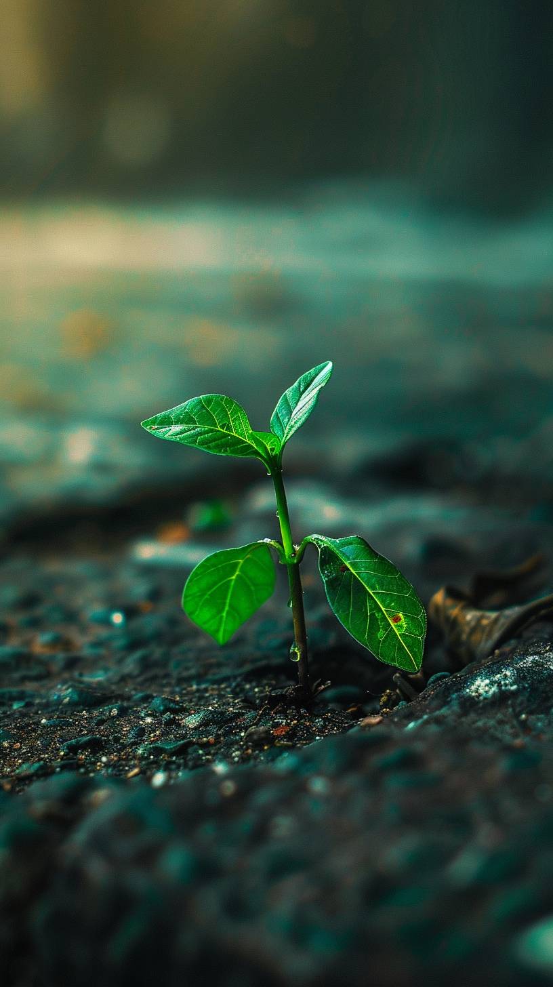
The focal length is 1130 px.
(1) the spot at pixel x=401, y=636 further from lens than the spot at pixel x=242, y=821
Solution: yes
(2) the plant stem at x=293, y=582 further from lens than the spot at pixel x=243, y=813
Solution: yes
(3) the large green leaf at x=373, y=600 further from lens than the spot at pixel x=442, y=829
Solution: yes
